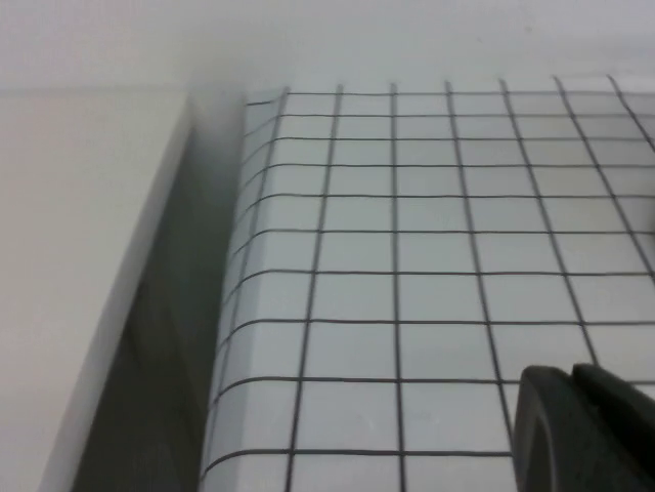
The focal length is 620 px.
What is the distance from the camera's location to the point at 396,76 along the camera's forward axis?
535 mm

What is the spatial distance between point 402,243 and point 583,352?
0.12 m

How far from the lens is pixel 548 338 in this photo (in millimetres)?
315

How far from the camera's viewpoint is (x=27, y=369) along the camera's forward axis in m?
0.32

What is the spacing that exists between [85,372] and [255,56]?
31.1 centimetres

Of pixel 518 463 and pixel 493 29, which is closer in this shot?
pixel 518 463

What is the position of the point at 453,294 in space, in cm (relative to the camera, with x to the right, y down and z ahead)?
(7.2, 2.2, 34.1)

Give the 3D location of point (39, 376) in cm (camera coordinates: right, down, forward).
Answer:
(-14.6, 6.3, 31.9)

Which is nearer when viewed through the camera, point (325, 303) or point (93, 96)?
point (325, 303)

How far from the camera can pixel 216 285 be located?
67.7 centimetres

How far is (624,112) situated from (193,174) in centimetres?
37.8

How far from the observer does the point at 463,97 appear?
516mm

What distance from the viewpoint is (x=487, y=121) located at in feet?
1.59

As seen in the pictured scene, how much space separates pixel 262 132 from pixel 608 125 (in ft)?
0.87

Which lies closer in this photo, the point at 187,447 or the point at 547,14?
the point at 547,14

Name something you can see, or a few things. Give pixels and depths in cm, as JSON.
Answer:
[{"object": "white ledge", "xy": [92, 256], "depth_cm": 39.0}]

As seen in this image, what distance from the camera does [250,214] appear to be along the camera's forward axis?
415 mm

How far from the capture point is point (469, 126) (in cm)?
47.9
